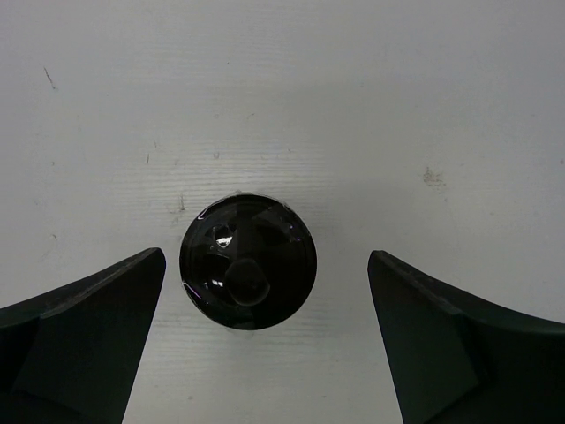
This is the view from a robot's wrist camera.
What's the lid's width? The estimated width of the lid is 0.061 m.
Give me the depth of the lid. The lid sits 0.133 m from the camera.
